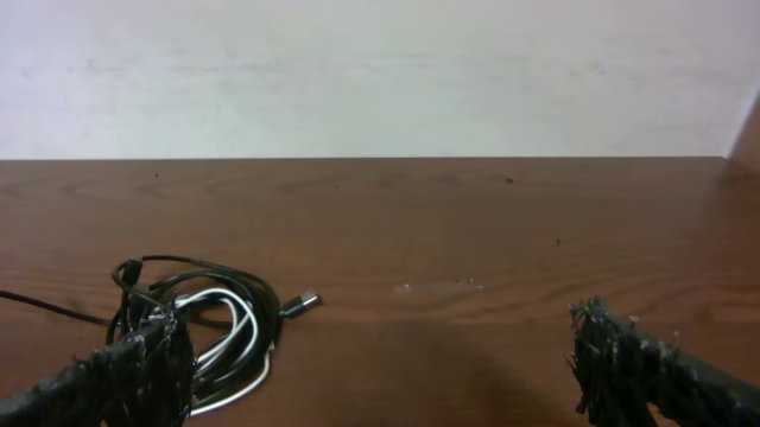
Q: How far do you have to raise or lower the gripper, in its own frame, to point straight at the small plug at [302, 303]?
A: The TCP, moving up or down in the end effector's frame to center on the small plug at [302, 303], needs to go 136mm down.
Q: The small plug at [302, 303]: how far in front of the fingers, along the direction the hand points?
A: In the gripper's forward direction, the gap from the tips to the small plug at [302, 303] measures 194mm.
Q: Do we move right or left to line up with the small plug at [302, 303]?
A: Measured against the claw, the small plug at [302, 303] lies left.
